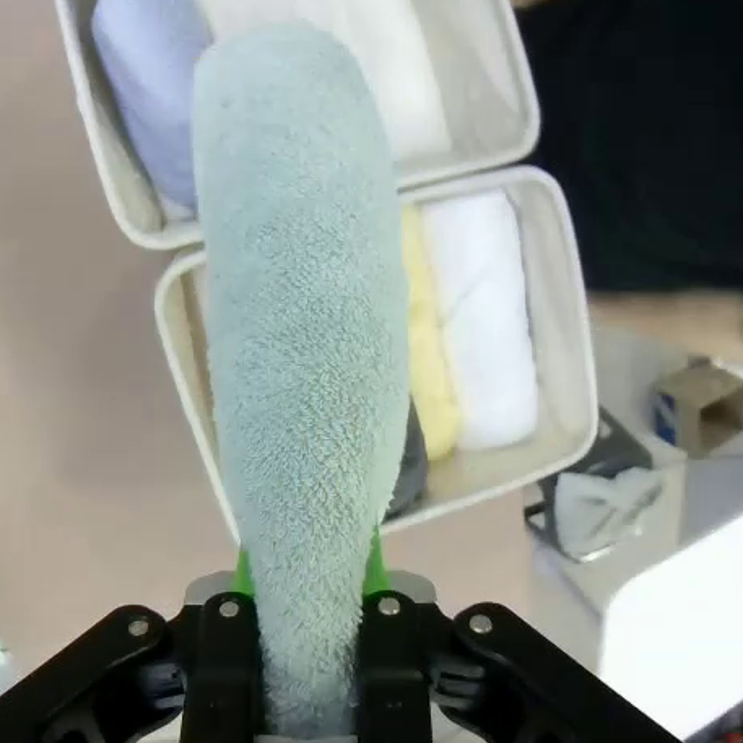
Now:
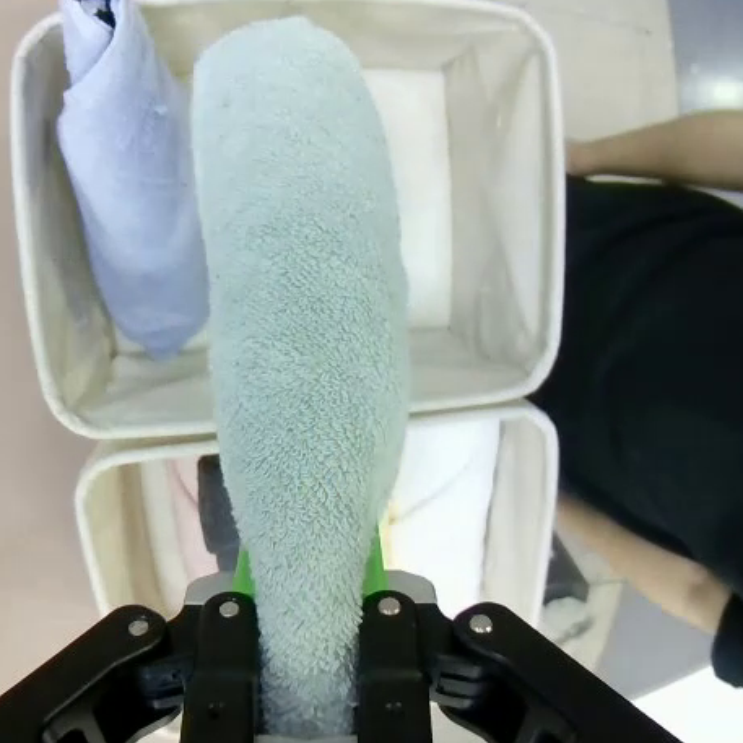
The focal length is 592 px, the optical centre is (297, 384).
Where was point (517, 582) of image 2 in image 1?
[567, 352]
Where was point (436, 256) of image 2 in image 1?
[424, 91]
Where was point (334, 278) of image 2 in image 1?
moved
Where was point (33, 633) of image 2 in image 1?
[122, 530]
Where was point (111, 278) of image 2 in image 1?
[152, 140]
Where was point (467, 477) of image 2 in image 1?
[497, 262]
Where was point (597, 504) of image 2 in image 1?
[627, 300]
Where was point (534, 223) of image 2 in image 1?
[492, 24]
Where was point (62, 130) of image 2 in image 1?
[100, 7]
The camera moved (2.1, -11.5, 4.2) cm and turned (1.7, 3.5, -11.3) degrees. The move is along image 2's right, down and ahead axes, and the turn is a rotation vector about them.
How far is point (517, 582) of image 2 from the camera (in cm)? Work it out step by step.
In image 1: (567, 352)
Lens distortion: too large to triangulate
Depth by eye ≈ 38.6 cm
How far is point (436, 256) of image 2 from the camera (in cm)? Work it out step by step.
In image 1: (424, 91)
Lens distortion: too large to triangulate
Depth by eye ≈ 42.3 cm
